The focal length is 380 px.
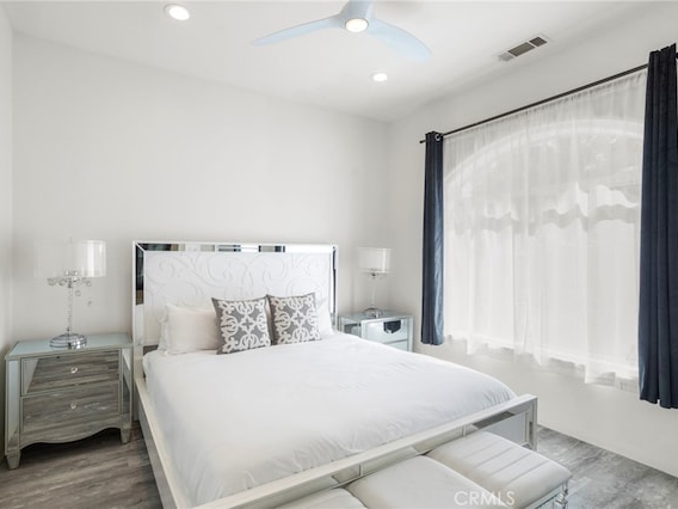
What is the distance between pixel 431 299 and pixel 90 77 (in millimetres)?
3493

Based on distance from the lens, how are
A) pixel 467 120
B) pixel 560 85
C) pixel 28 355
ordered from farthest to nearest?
pixel 467 120 → pixel 560 85 → pixel 28 355

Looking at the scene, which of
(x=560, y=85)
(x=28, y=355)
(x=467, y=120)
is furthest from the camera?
(x=467, y=120)

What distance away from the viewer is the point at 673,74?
2.27 m

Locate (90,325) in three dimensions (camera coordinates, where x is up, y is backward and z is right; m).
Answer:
(-0.55, -2.90, -1.93)

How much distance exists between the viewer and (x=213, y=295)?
3.27 meters

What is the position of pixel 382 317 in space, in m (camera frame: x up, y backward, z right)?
(-0.66, -4.01, 0.46)

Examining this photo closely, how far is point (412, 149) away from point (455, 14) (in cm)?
183

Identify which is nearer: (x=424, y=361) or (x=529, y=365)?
(x=424, y=361)

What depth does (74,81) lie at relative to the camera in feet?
9.36

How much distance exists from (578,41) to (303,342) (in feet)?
9.84

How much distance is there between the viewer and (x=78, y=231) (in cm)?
286

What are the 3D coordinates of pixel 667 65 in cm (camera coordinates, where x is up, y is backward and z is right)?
(111, -229, 193)

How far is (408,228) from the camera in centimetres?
429

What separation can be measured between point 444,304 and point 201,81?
3070 millimetres

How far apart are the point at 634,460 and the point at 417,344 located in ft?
6.64

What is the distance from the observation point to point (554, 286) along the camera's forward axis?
290 centimetres

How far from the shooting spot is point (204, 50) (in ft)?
9.48

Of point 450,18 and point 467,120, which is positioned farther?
point 467,120

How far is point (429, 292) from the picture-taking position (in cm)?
381

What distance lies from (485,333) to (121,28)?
3.70 metres

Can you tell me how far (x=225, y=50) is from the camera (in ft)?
9.50

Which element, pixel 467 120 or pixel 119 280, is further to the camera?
pixel 467 120
